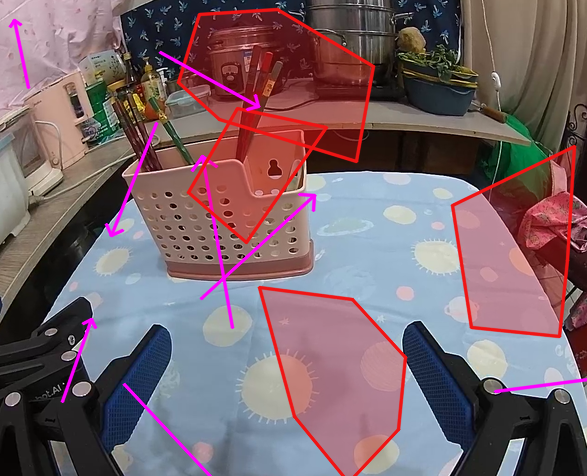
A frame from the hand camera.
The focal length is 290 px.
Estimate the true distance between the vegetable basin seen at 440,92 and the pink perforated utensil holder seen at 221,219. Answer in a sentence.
The Euclidean distance from the vegetable basin seen at 440,92 to the pink perforated utensil holder seen at 221,219 measures 692 millimetres.

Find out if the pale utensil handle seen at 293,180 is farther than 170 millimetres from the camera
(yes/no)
yes

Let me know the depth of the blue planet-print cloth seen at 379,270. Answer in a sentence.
The blue planet-print cloth seen at 379,270 sits 312 millimetres from the camera.

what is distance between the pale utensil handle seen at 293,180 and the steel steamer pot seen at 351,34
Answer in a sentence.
The pale utensil handle seen at 293,180 and the steel steamer pot seen at 351,34 sit about 632 millimetres from each other.

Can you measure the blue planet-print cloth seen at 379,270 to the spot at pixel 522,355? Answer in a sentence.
From the blue planet-print cloth seen at 379,270 to the spot at pixel 522,355 it is 190 millimetres.

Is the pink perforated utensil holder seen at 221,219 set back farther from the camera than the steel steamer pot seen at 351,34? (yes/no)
no

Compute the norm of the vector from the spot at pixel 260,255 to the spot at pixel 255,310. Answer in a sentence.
The segment joining the spot at pixel 260,255 and the spot at pixel 255,310 has a length of 60 millimetres.

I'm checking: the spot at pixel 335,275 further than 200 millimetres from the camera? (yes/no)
yes

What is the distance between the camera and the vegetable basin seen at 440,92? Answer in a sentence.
The camera sees the vegetable basin seen at 440,92 at a depth of 628 millimetres.

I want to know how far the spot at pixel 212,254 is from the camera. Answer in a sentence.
The estimated depth of the spot at pixel 212,254 from the camera is 307 millimetres.

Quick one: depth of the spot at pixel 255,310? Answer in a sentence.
The distance between the lens and the spot at pixel 255,310 is 288 millimetres.

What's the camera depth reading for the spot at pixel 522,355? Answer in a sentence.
Relative to the camera, the spot at pixel 522,355 sits at a depth of 201 millimetres.

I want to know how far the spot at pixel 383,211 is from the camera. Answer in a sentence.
The scene depth at the spot at pixel 383,211 is 399 millimetres.

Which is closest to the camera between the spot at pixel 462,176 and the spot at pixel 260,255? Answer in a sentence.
Between the spot at pixel 462,176 and the spot at pixel 260,255, the one closer to the camera is the spot at pixel 260,255.

